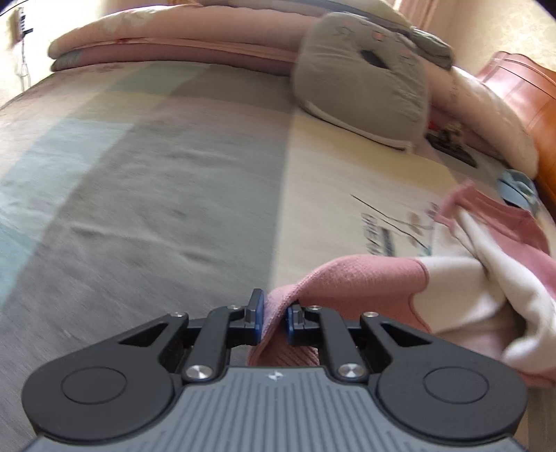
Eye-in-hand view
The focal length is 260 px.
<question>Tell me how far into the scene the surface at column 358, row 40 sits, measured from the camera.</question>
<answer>About 42.2 centimetres.</answer>
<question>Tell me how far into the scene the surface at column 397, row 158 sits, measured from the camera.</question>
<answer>About 41.1 centimetres.</answer>
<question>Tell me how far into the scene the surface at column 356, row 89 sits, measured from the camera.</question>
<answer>About 40.3 centimetres.</answer>
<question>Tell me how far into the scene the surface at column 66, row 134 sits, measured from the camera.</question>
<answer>About 28.6 centimetres.</answer>
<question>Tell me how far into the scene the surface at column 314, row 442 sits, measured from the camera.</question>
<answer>About 4.0 centimetres.</answer>
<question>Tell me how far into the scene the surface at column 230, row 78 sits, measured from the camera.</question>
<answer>About 51.0 centimetres.</answer>
